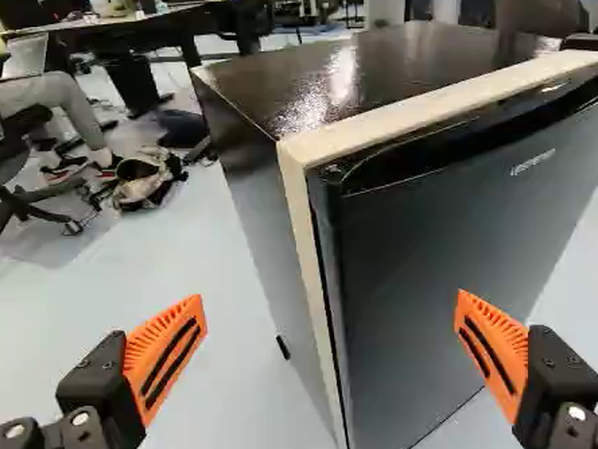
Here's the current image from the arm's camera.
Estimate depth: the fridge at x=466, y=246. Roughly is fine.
0.3 metres.
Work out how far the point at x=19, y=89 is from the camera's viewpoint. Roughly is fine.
1.4 metres.
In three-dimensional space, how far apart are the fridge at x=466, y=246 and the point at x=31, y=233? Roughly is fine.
2.1 metres.
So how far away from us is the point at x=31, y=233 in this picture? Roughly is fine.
1.7 metres.
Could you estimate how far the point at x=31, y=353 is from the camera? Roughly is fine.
1.1 metres.
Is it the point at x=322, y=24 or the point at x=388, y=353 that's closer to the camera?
The point at x=388, y=353.
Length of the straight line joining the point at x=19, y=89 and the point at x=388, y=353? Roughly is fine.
1.7 metres.
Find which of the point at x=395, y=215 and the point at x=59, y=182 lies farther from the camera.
The point at x=59, y=182.
